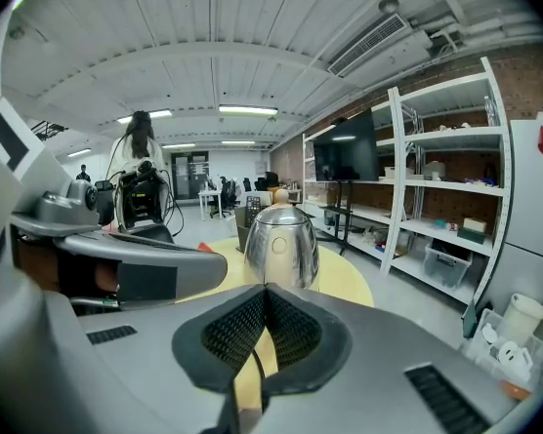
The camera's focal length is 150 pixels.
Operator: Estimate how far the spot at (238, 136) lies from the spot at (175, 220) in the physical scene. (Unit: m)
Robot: ~3.65 m
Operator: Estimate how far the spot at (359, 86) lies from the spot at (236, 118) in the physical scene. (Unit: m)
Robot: ~3.18 m
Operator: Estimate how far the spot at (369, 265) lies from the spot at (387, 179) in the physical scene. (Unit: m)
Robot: ~1.03 m
